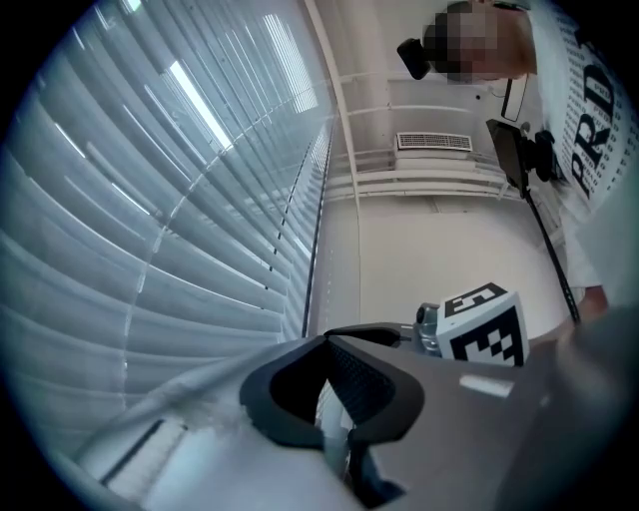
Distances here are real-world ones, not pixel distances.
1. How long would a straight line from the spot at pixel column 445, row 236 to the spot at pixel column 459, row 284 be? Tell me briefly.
Roughly 0.62 m in a straight line.
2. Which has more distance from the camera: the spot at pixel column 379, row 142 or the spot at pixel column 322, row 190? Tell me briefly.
The spot at pixel column 379, row 142.
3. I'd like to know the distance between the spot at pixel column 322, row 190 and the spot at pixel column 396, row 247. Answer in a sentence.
The distance is about 1.55 m.
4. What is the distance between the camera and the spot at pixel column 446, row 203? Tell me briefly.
About 1.76 m.
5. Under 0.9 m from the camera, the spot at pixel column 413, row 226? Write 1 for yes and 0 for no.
0
